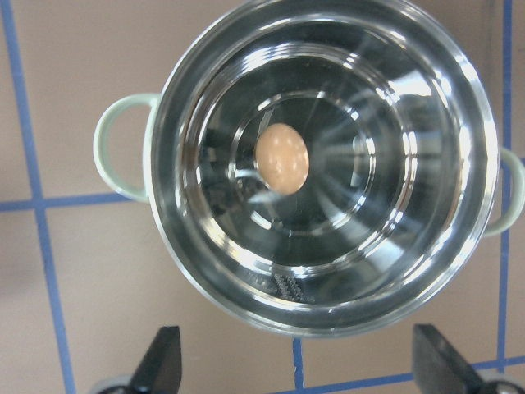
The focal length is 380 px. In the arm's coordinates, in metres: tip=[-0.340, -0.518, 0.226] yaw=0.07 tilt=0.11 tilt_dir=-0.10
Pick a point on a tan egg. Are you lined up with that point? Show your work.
Tan egg: at (281, 152)
Where the gripper would land: (255, 237)
Error right in the picture ≈ 0.022 m
Error up in the picture ≈ 0.076 m
Picture right, in the arm's axes = (cos(yaw), sin(yaw)) = (cos(0.07), sin(0.07)) = (0.998, 0.070)
Picture up, in the arm's axes = (-sin(yaw), cos(yaw)) = (-0.070, 0.998)
Move = error right * picture right + error up * picture up = 0.022 * (0.998, 0.070) + 0.076 * (-0.070, 0.998) = (0.017, 0.077) m
Goal = tip + move = (-0.340, -0.518) + (0.017, 0.077) = (-0.323, -0.441) m
Distance to move = sqrt(0.017^2 + 0.077^2) = 0.079 m
Lined up (within 0.02 m)? 0.079 >= 0.02, so no
